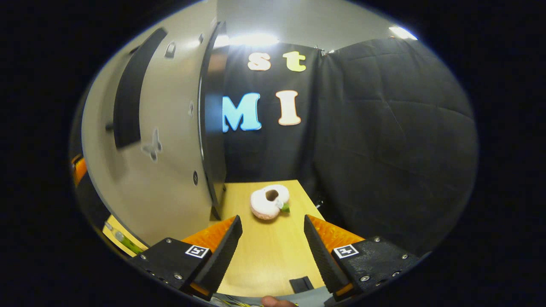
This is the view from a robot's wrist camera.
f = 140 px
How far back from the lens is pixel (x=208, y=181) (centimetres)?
40.6 centimetres.
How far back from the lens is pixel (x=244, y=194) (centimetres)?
67.9 centimetres.
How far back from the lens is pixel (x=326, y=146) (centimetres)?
84.2 centimetres.
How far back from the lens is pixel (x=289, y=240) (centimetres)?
41.5 centimetres.
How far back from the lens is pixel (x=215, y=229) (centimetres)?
10.6 centimetres.
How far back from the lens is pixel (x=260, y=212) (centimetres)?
49.0 centimetres.
